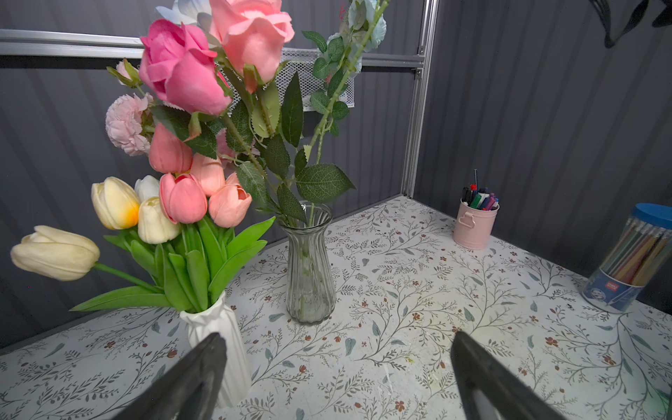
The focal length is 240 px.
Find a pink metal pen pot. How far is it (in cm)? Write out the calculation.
Pixel: (474, 222)
Endpoints: (468, 248), (478, 210)
Span in pixels = sqrt((478 - 468)^2 + (248 - 210)^2) = 39 px
True span: about 10.8 cm
Distance = focal length * true span / span in pixels = 240 * 10.8 / 39 = 66.5 cm
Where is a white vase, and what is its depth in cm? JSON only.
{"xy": [215, 320], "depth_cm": 28.9}
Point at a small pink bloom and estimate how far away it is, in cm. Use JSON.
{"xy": [180, 193], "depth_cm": 20.4}
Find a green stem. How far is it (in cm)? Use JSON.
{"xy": [99, 266], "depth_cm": 20.4}
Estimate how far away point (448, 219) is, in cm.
79.7
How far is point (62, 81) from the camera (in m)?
0.383
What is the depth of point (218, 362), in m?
0.090
